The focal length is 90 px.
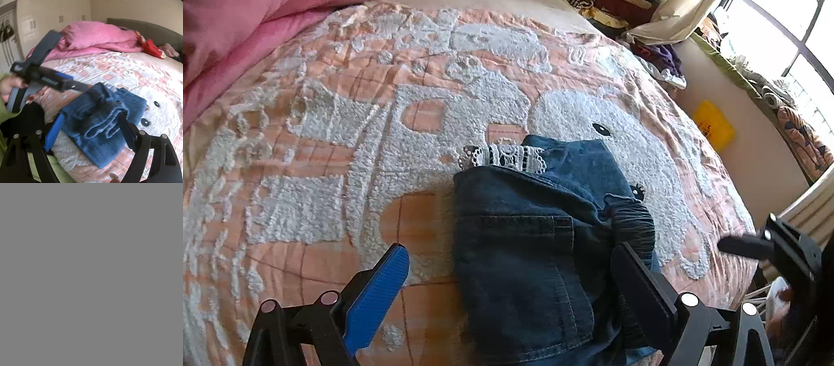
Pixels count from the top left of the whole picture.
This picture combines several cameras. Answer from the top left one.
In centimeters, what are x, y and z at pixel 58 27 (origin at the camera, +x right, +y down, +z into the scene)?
(-89.1, -176.7, 178.7)

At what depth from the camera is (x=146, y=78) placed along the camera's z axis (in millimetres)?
384

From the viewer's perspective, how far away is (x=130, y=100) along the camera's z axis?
0.247 m

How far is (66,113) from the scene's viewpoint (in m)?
0.226

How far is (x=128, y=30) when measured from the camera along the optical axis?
786mm

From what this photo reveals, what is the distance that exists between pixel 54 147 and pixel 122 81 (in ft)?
1.174

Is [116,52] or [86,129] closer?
[86,129]

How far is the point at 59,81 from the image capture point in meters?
0.123

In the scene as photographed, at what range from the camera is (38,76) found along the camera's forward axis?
0.357 feet

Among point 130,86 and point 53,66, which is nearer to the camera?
point 130,86

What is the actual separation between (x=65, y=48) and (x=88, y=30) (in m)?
0.223

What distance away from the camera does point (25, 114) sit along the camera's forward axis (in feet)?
0.829

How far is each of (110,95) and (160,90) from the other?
29.0 centimetres

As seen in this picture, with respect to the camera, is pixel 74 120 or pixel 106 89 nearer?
pixel 74 120

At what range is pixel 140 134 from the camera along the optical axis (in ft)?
0.224

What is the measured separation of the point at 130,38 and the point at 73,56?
72.8 cm

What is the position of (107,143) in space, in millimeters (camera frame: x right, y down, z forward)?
(37, 119, 170)

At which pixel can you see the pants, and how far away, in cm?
(105,115), 19.2 cm
